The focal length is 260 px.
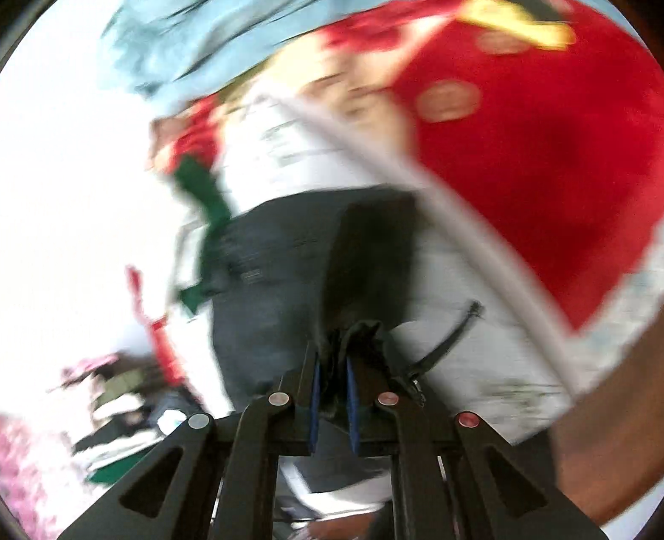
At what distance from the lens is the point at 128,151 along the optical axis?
727 millimetres

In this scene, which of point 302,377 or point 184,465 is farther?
point 302,377

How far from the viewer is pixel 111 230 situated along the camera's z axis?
87.7 centimetres

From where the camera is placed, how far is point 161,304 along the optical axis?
455 mm

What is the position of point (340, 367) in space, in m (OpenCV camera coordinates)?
(0.003, 0.038, 0.097)

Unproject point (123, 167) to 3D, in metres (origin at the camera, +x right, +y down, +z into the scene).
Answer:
(-0.870, -0.445, 0.754)

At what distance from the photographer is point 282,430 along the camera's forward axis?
0.065 m

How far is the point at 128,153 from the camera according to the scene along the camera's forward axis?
2.402 feet

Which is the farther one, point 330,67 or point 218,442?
point 330,67

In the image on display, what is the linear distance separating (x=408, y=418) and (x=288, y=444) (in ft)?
0.118

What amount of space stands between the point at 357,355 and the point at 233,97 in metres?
0.667

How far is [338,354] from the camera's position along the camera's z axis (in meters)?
0.100

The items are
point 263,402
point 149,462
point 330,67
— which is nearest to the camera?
point 149,462

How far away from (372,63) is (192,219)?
0.435 metres

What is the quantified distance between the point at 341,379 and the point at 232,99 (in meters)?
0.673

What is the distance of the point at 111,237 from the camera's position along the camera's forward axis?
901mm

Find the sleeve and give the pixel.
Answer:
(368, 255)

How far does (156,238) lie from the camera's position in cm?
48.2
